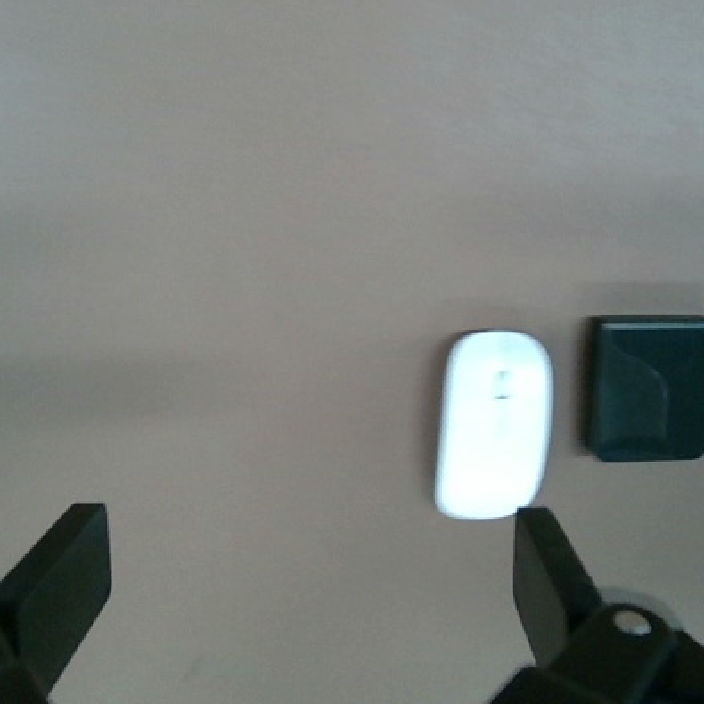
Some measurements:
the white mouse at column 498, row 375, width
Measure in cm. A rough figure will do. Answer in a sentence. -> Edge to edge, the white mouse at column 498, row 375 spans 6 centimeters.
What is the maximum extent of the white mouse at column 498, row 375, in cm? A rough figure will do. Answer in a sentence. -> Along its longest axis, the white mouse at column 498, row 375 measures 11 centimeters.
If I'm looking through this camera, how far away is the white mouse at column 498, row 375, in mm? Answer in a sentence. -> The white mouse at column 498, row 375 sits 371 millimeters from the camera.
